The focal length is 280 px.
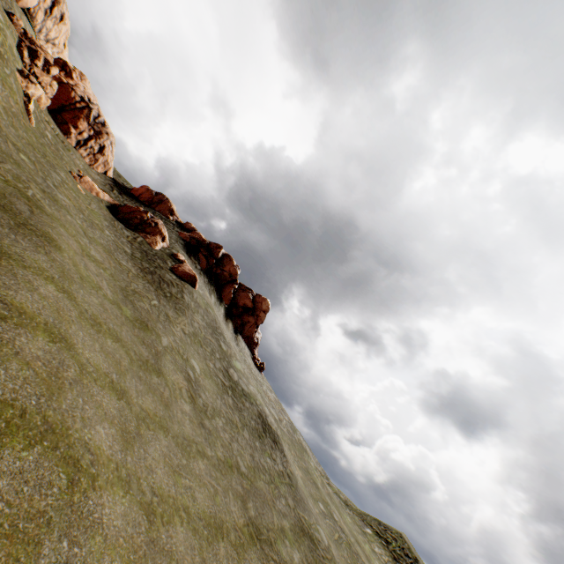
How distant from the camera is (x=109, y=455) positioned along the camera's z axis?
7430mm

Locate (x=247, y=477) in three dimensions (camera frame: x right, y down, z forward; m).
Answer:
(-1.99, 11.17, 16.14)

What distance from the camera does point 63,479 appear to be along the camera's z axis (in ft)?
18.5

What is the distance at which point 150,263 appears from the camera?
24172mm

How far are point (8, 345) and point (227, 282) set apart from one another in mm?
33148

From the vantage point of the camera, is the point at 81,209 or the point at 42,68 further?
the point at 42,68

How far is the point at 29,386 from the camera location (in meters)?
6.20

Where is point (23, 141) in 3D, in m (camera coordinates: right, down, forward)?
(-16.82, -9.14, 18.34)

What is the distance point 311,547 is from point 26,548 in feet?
59.4

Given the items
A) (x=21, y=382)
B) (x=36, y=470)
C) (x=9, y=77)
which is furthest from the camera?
(x=9, y=77)

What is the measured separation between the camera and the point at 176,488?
9.91 m

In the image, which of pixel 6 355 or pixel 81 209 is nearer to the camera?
pixel 6 355

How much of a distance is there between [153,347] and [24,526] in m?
11.2

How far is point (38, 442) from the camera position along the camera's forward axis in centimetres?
562

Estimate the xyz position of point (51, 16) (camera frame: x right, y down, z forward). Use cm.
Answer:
(-3820, -4405, 4675)

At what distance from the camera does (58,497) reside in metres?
5.36

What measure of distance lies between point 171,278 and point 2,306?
60.0 ft

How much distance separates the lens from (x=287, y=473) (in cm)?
2098

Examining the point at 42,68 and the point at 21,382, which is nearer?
the point at 21,382

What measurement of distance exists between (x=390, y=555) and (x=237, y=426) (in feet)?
115

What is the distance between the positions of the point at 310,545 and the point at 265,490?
4336 millimetres

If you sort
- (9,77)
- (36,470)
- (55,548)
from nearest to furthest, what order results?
(55,548) → (36,470) → (9,77)

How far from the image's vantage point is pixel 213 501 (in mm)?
11906
